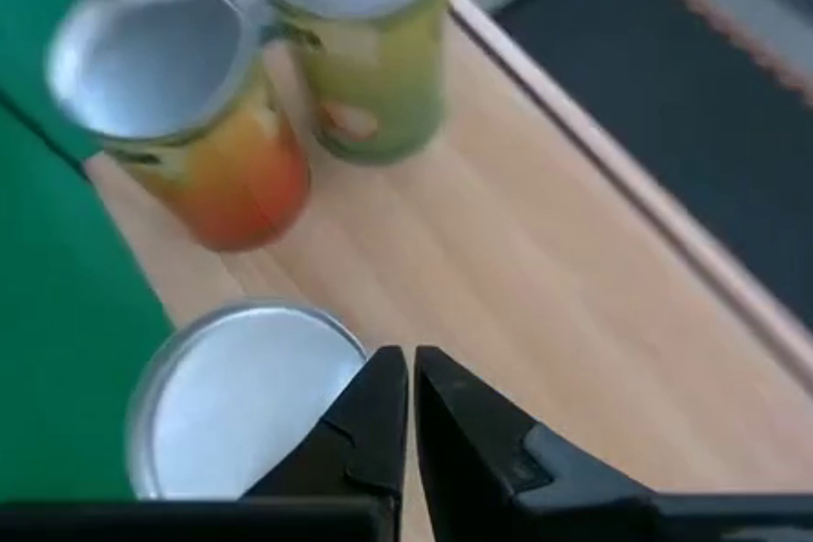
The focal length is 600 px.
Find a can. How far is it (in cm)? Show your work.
Pixel: (157, 79)
Edge pixels: (127, 172), (259, 33)
Size in the image = sqrt((259 - 127)^2 + (172 - 33)^2) = 192 px
Physical size ≈ 6.3 cm
Depth = focal length * physical size / size in the image = 600 * 6.3 / 192 = 19.7 cm
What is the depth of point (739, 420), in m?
0.222
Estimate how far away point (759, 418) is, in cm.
22.2
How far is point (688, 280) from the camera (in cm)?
24.0
